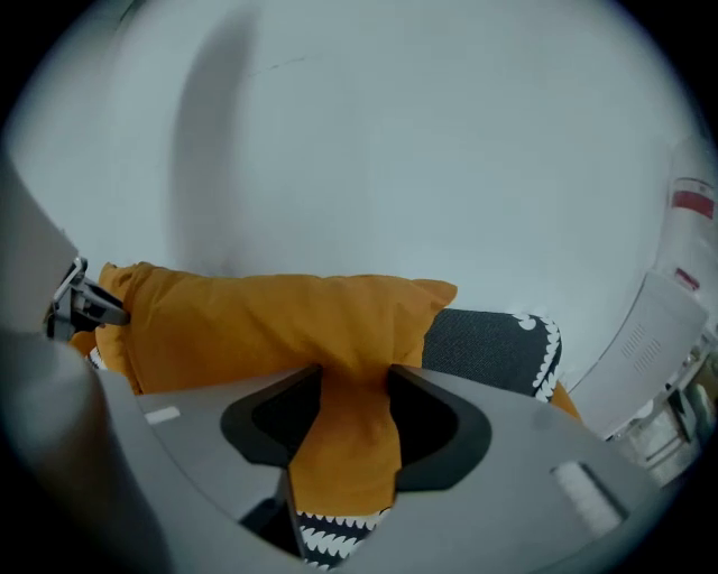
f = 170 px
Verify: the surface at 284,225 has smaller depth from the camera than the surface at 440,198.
no
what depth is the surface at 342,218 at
Depth: 21.9 cm.
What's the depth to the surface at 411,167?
The surface at 411,167 sits about 17.7 cm away.
